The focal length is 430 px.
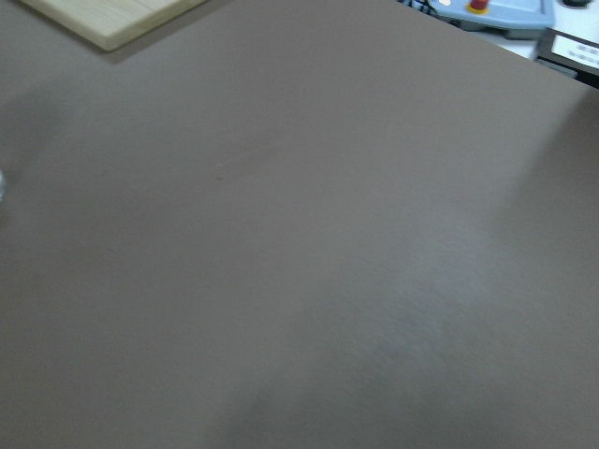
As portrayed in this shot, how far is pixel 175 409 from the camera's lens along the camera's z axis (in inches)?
9.44

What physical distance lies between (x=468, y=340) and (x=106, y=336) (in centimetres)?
22.5

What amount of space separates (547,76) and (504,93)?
0.067m

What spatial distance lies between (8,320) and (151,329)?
86 mm

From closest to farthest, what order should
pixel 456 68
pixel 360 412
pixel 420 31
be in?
pixel 360 412, pixel 456 68, pixel 420 31

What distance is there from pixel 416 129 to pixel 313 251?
165mm

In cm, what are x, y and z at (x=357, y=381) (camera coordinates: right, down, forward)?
(3.3, 9.4, 25.6)

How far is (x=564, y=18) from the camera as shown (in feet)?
2.252

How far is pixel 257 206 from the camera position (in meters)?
0.327

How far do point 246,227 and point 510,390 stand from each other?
200mm

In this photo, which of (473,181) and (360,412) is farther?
(473,181)

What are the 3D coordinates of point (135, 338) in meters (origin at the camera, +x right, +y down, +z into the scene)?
(-0.100, 0.069, 0.261)

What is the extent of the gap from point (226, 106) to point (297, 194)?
0.386ft

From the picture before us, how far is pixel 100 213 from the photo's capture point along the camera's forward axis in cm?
31.2

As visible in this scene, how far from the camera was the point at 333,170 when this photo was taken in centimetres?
35.4

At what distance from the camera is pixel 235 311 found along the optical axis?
27.6 cm

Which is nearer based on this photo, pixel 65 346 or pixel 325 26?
pixel 65 346

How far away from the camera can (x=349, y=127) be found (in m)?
0.385

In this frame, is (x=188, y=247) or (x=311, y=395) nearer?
(x=311, y=395)

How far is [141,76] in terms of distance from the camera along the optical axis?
406 millimetres

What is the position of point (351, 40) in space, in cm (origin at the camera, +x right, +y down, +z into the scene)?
(5.5, -19.7, 46.6)

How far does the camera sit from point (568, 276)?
312mm

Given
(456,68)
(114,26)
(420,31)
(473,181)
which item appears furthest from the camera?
(420,31)
